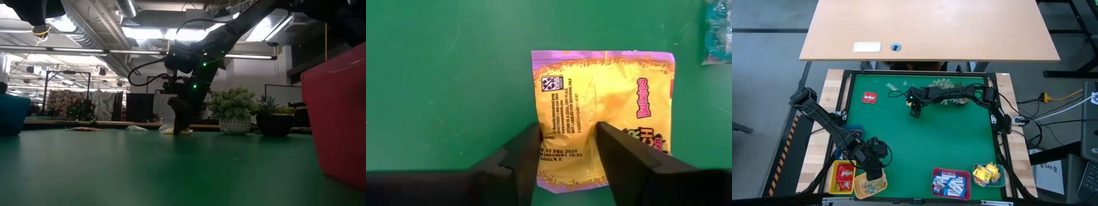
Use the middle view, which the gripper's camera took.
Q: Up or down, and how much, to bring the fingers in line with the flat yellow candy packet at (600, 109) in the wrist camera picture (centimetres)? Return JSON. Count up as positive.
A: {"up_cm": 1.5}
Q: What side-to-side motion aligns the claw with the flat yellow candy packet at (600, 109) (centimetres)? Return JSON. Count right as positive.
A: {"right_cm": 1.9}
